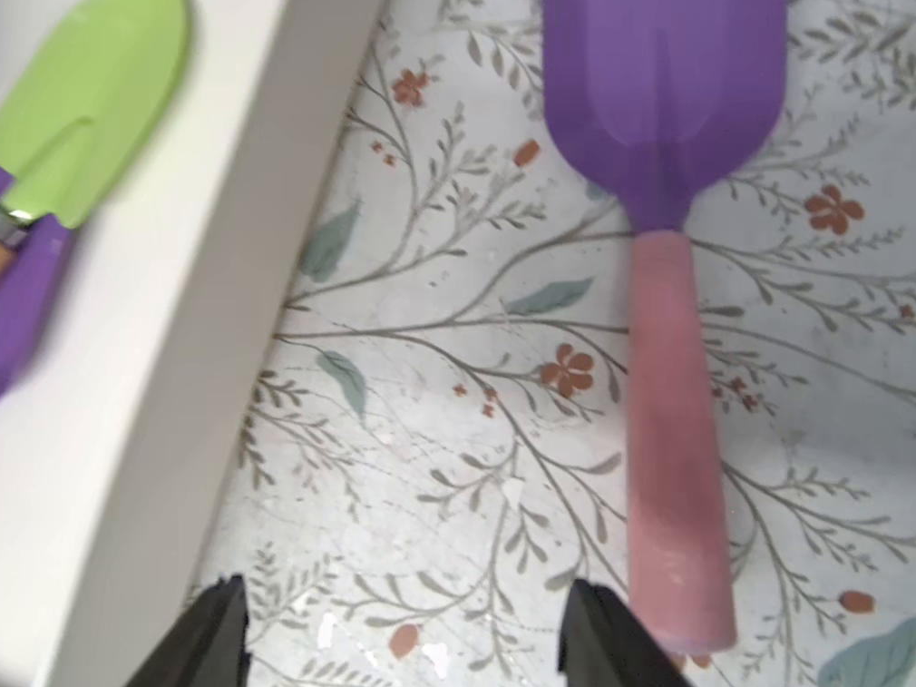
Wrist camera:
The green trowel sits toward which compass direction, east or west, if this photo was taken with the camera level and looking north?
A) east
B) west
B) west
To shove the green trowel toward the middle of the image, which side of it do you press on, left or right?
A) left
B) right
A) left
